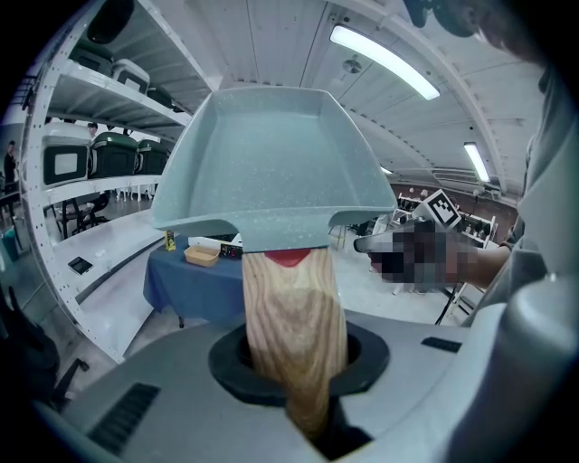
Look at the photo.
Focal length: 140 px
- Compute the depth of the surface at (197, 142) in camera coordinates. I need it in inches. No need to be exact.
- about 4 inches
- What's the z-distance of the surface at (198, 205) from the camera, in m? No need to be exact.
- about 0.11 meters
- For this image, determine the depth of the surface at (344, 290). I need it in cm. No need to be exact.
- about 175 centimeters
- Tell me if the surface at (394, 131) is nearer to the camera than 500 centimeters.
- yep
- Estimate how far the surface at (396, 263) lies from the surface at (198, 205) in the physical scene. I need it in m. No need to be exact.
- about 0.27 meters
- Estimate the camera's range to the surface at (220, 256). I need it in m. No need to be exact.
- about 0.69 meters
